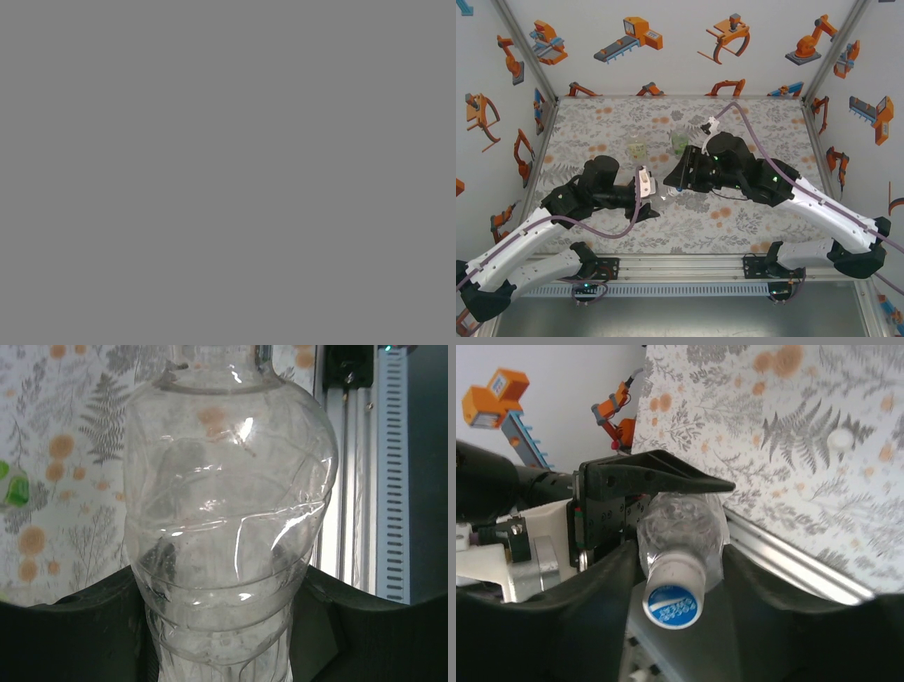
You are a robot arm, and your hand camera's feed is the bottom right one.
The horizontal offset in the image from the tool tip to the aluminium rail seen at (x=792, y=563) is 7 in to the right.
The remaining forward travel before the fingers are even with the aluminium rail seen at (x=792, y=563) is 6 in.
